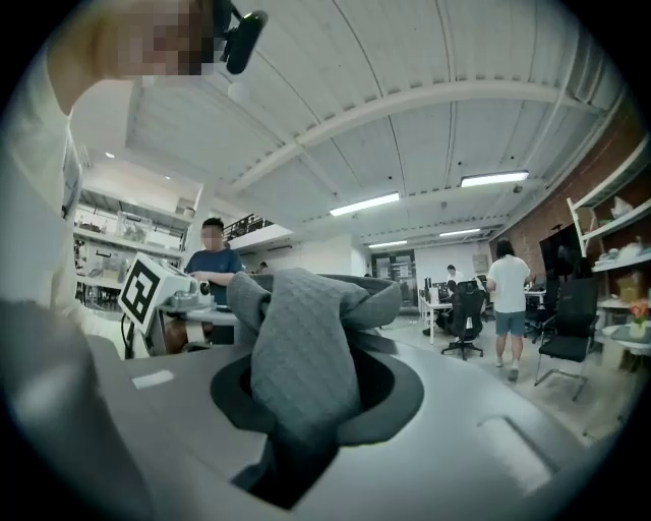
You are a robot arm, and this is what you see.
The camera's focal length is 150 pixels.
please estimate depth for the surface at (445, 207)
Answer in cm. around 307.9 centimetres
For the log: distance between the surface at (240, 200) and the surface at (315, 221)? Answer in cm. around 195.3 centimetres
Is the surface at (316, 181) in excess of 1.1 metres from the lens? yep
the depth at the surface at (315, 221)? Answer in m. around 4.053 metres
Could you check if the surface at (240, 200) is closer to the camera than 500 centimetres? yep
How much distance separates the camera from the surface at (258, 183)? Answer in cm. around 256.6 centimetres
